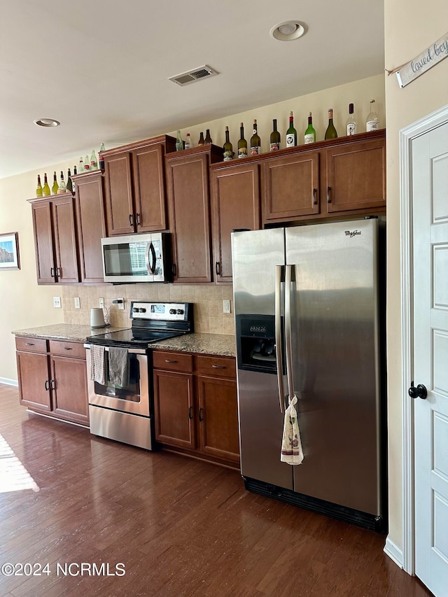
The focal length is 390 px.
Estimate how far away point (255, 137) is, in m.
3.061
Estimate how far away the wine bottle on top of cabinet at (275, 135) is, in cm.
294.9
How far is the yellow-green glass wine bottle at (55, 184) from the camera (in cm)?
436.3
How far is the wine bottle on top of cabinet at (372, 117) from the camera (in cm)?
244.7
